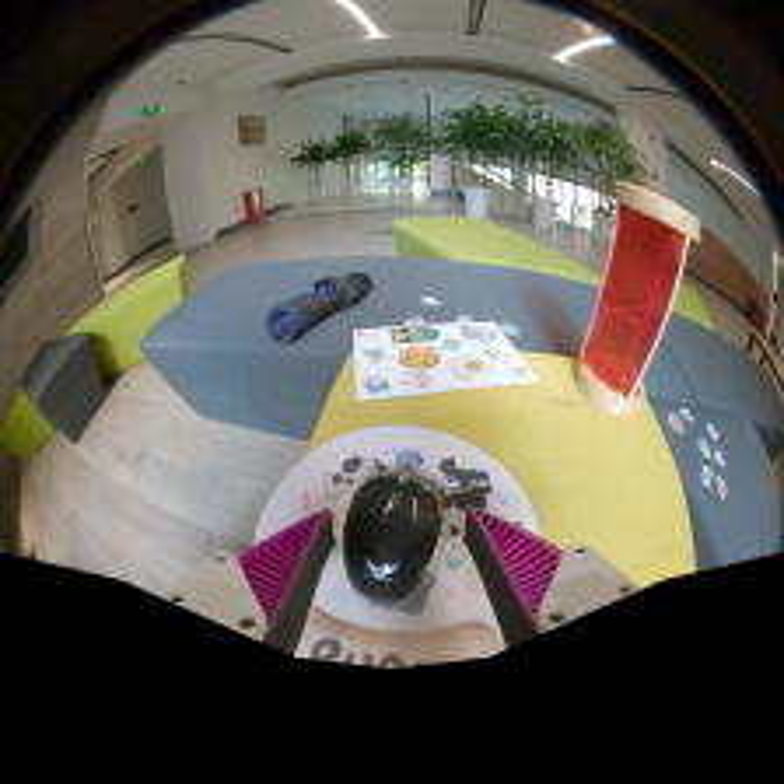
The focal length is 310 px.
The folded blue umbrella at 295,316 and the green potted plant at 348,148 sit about 614 centimetres from each other.
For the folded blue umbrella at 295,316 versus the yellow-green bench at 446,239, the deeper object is the yellow-green bench.
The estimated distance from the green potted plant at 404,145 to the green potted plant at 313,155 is 187 centimetres.
